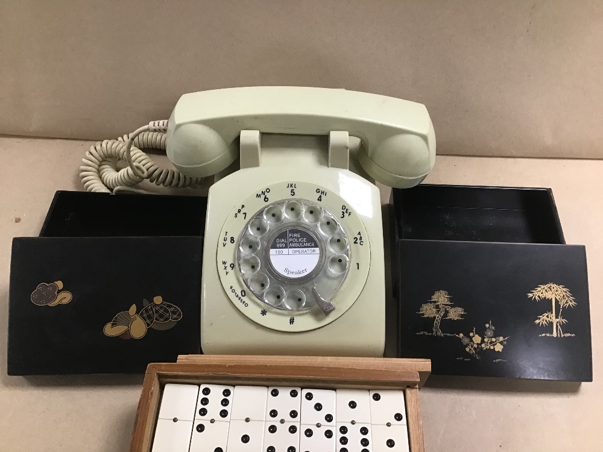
Prompt: What's the depth of the coiled telephone cord seen at (135,159) in this frame in inches?
Response: 22.6 inches

